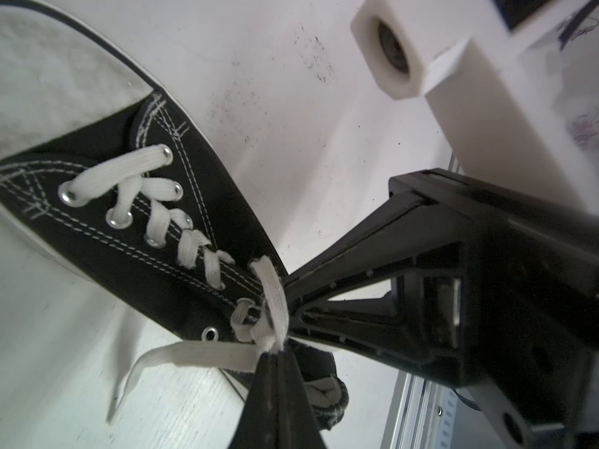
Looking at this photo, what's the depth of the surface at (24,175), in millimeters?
80mm or so.

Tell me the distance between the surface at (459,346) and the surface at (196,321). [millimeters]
~112mm

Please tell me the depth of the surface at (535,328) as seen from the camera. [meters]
0.083m, roughly.

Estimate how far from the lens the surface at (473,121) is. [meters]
The surface at (473,121) sits about 0.092m away.

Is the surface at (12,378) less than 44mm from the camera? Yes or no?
No.

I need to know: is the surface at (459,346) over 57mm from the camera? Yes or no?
Yes.

